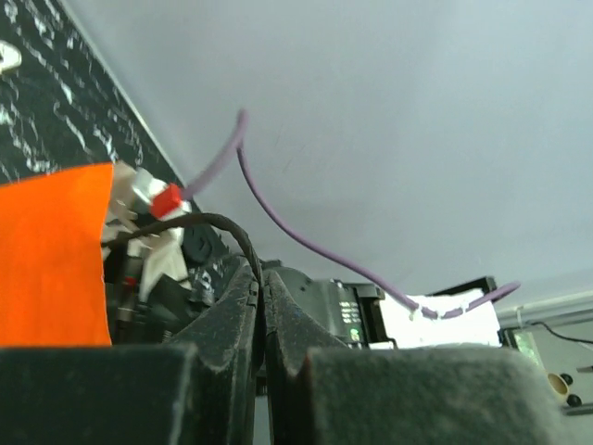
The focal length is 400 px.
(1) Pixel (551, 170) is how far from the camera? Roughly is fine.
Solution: 65 cm
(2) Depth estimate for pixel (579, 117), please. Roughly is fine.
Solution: 60 cm
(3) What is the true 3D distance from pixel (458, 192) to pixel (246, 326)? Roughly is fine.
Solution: 68 cm
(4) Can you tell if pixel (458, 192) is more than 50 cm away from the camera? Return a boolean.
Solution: True
